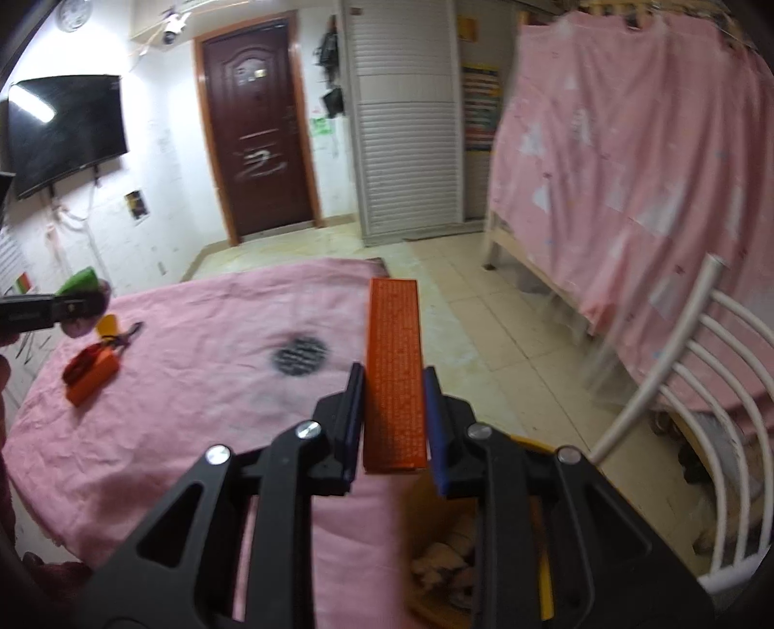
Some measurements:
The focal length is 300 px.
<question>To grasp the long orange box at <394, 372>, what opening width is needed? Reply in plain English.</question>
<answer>In reality, the long orange box at <394, 372> is 1 in wide.</answer>
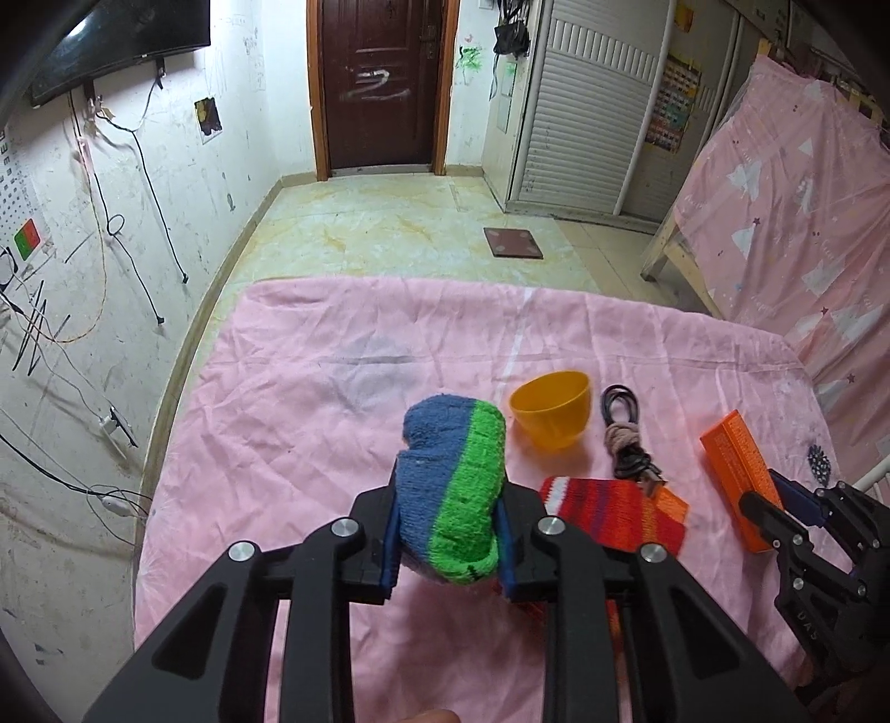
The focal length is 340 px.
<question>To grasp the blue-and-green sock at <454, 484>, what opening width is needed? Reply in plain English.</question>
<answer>In reality, the blue-and-green sock at <454, 484> is 1 in wide.</answer>
